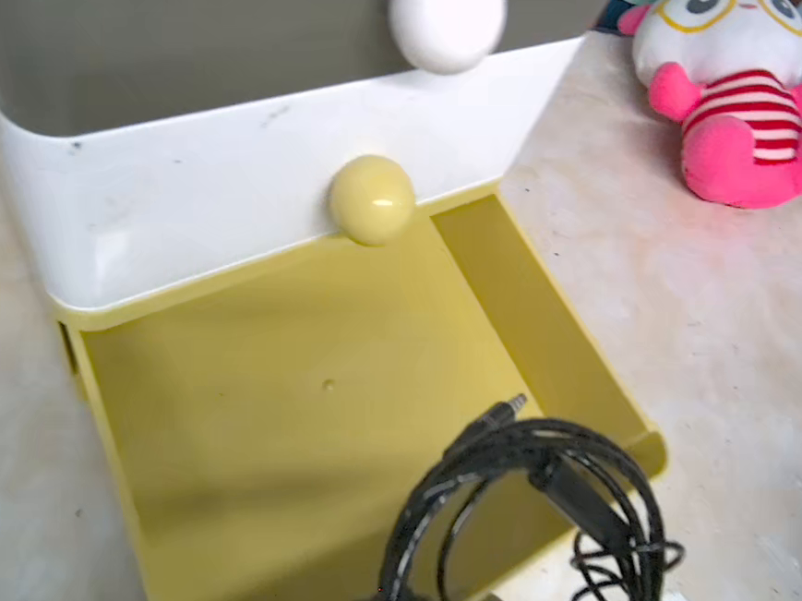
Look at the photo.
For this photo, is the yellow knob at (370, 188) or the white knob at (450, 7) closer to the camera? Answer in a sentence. Looking at the yellow knob at (370, 188) and the white knob at (450, 7), the camera sits closer to the white knob.
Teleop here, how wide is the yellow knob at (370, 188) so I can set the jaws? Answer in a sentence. The estimated width of the yellow knob at (370, 188) is 27 mm.
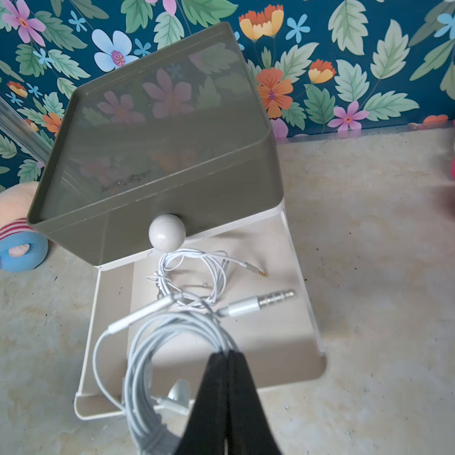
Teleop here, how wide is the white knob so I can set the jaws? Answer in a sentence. The estimated width of the white knob is 27 mm.
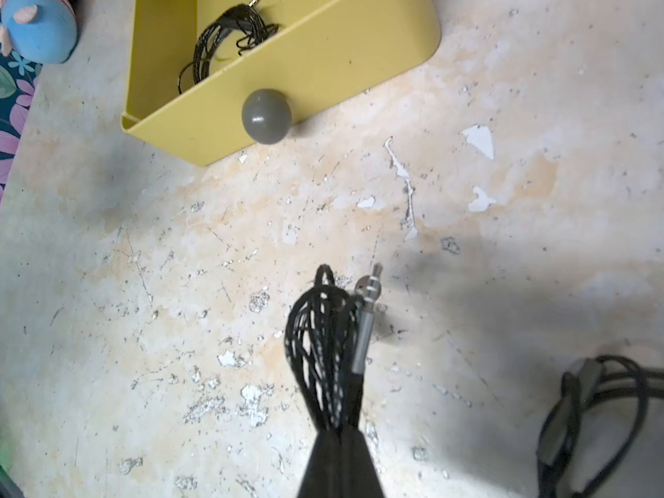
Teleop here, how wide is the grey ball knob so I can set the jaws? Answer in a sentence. The estimated width of the grey ball knob is 27 mm.
